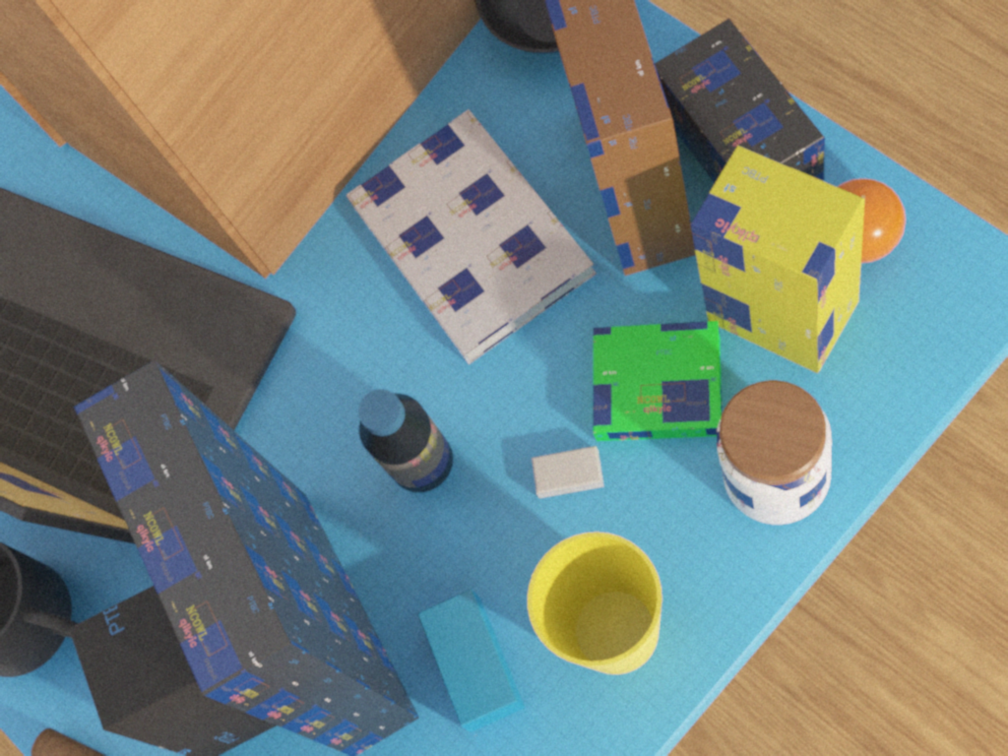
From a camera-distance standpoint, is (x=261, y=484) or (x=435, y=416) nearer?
(x=261, y=484)

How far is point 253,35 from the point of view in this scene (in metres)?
1.048

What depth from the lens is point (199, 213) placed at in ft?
3.819

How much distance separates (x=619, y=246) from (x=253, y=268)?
0.307 m

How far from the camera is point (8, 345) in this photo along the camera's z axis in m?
1.247

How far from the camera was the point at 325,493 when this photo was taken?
1.160 metres

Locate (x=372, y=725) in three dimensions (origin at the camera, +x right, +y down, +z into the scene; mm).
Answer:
(-90, 239, 1040)

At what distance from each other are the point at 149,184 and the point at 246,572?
1.559 ft

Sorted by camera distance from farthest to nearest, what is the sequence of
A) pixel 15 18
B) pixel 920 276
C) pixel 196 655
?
pixel 920 276
pixel 15 18
pixel 196 655

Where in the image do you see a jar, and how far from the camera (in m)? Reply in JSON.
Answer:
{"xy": [775, 452], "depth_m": 0.992}

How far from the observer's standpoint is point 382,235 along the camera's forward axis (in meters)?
1.208

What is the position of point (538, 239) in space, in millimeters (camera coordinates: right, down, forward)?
(27, -108, 1180)

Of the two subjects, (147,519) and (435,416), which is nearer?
(147,519)

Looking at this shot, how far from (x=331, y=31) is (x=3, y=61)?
0.257m

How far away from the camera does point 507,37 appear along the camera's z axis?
49.09 inches

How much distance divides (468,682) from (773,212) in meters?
0.384

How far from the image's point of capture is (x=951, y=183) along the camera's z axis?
6.233 feet

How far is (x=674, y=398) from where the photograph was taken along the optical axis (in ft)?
3.639
